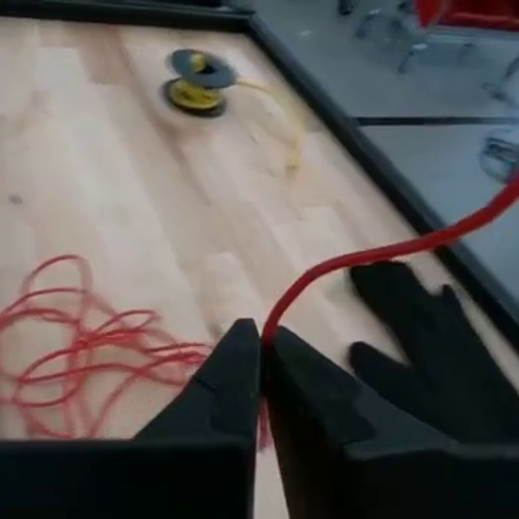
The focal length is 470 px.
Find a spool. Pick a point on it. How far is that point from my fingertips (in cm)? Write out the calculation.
Where the fingertips would meet: at (264, 341), depth ≈ 10.9 cm
Spool: at (192, 92), depth ≈ 44.2 cm
Forward = object depth - fingertip depth = 44.2 - 10.9 = 33.3 cm
Right of the fingertips ≈ -3.5 cm
Down from the fingertips ≈ -17.8 cm
Straight-line distance = √(forward² + right² + down²) = √(33.3² + (-3.5)² + (-17.8)²) = 37.9 cm
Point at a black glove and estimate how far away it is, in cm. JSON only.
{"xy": [454, 389], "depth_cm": 29.4}
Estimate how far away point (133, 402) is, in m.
0.252
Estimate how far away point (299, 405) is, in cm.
7.5
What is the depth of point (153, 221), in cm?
34.4
